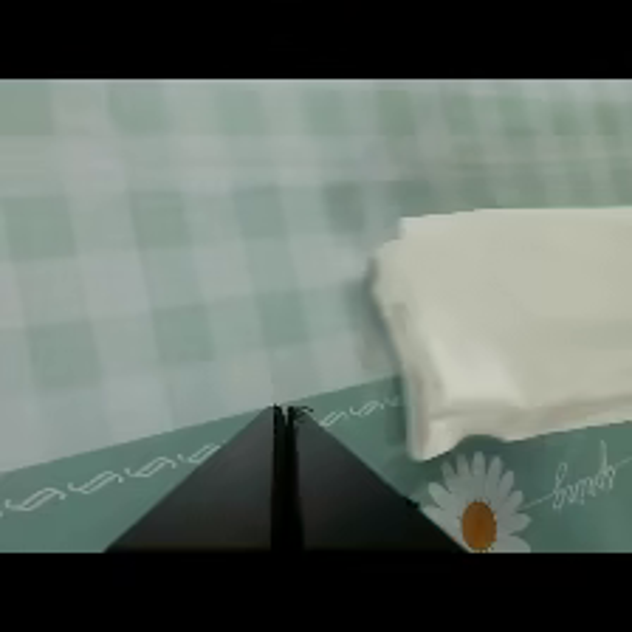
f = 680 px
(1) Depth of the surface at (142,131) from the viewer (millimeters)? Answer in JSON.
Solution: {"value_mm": 459}
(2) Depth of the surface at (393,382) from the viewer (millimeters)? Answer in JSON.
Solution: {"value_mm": 530}
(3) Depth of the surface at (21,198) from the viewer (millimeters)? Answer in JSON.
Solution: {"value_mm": 410}
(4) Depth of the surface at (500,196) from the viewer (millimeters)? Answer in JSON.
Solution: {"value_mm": 632}
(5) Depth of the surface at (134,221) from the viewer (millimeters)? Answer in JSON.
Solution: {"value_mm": 444}
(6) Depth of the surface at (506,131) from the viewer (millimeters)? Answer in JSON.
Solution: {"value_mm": 653}
